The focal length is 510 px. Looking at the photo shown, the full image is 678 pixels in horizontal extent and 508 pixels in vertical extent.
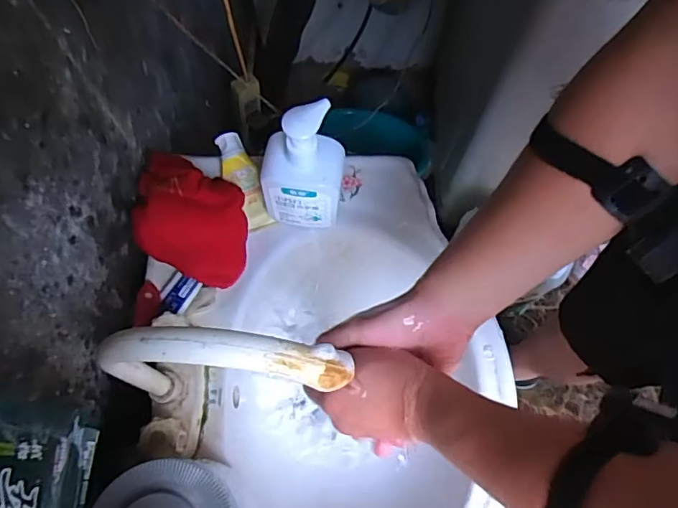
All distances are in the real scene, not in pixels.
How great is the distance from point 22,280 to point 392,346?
0.293 metres

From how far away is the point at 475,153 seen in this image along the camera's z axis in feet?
3.699

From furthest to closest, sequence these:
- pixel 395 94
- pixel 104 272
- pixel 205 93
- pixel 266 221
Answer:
pixel 395 94, pixel 205 93, pixel 266 221, pixel 104 272

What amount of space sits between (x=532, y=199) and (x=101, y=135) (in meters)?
0.410

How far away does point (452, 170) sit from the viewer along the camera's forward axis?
48.83 inches

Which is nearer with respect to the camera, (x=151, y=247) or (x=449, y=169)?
(x=151, y=247)

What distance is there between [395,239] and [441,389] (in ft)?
0.889

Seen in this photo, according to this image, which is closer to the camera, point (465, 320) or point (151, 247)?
point (465, 320)

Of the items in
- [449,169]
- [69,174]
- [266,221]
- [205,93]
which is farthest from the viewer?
[449,169]

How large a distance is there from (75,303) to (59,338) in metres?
0.037

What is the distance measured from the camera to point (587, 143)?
0.320 m

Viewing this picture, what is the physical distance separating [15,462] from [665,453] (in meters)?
0.325

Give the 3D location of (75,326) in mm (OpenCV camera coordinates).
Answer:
(-232, 64, 449)

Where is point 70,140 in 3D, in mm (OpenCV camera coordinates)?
(-236, -100, 449)

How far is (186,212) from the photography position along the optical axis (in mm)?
541

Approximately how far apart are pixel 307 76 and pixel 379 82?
8.97 inches

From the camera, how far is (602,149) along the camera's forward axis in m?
0.318

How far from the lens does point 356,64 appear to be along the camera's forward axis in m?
1.616

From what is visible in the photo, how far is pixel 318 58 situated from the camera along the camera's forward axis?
1.547 metres

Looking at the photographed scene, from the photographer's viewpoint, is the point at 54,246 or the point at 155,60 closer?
the point at 54,246

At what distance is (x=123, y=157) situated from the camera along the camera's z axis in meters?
0.555

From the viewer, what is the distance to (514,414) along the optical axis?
35.2cm

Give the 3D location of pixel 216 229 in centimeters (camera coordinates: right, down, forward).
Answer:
(-13.4, -2.6, 55.8)
